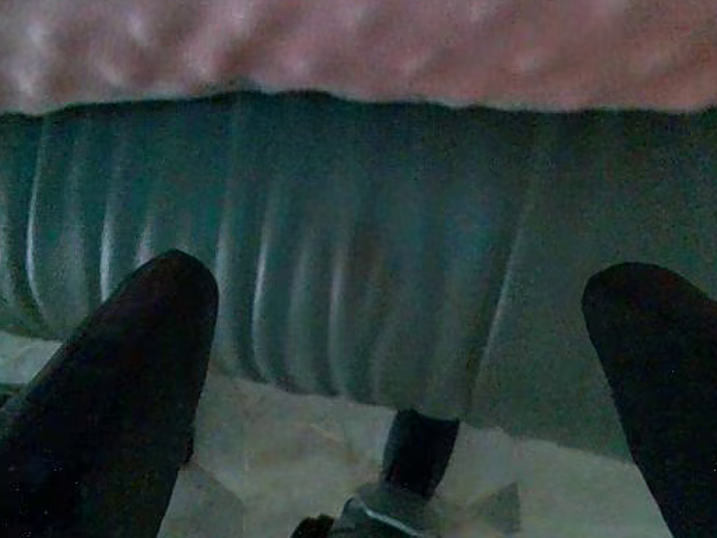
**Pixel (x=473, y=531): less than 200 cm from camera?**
yes

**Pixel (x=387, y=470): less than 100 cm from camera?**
yes

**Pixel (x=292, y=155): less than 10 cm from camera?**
no

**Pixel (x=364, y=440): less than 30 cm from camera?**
no

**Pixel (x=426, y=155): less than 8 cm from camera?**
no

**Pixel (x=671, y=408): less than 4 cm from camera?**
no

